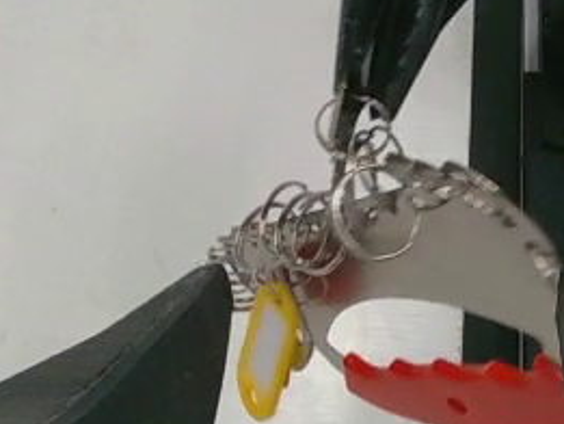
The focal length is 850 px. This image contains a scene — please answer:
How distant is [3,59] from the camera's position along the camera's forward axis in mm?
610

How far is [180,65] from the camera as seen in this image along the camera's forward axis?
59.4 centimetres

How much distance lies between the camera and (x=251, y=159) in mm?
557

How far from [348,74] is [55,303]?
367 mm

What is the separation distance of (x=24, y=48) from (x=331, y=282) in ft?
1.49

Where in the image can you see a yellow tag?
[271, 351]

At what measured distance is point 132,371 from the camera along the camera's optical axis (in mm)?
101

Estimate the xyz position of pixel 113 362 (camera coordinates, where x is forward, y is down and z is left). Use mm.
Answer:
(102, 17, 19)

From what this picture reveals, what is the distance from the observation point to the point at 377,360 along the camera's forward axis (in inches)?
19.36

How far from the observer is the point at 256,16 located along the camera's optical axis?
1.996 feet

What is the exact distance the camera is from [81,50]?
607 mm

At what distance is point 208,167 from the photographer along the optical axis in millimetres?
557

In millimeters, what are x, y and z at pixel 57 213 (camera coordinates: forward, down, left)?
(553, 0, 138)
